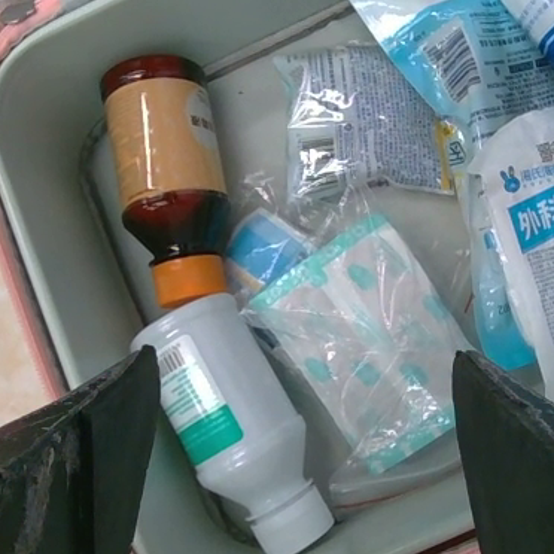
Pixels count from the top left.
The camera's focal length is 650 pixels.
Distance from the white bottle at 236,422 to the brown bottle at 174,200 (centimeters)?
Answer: 8.9
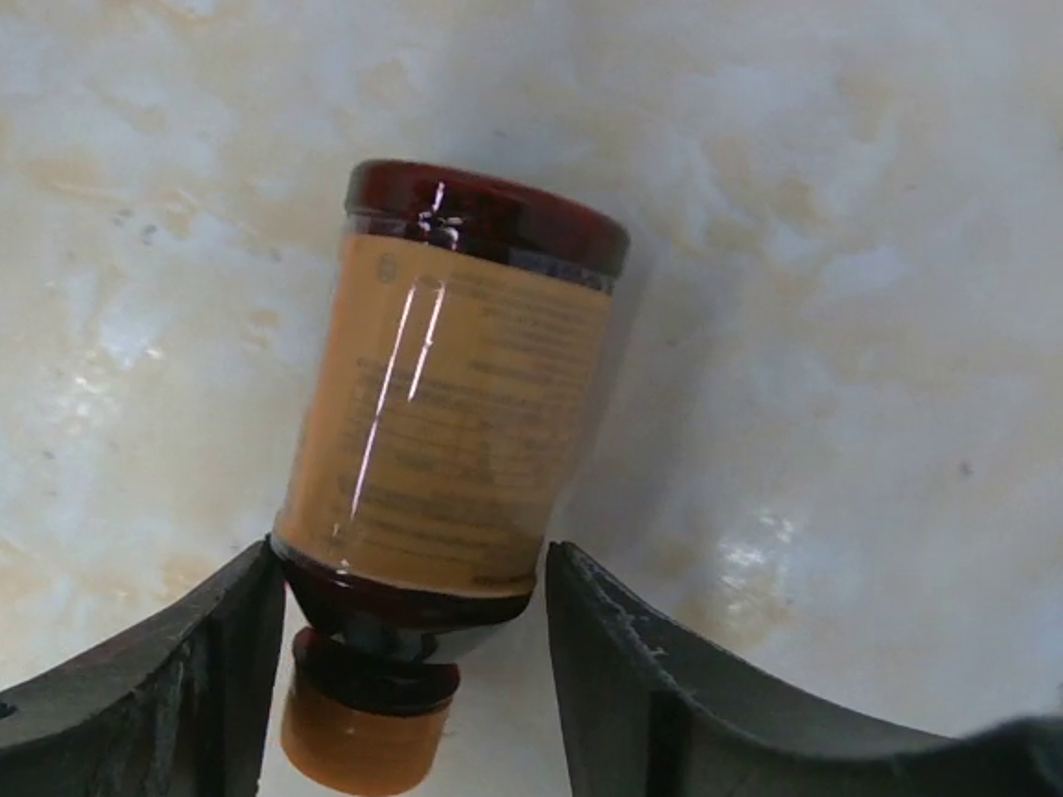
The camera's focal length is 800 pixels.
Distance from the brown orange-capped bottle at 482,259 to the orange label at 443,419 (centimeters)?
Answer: 2.4
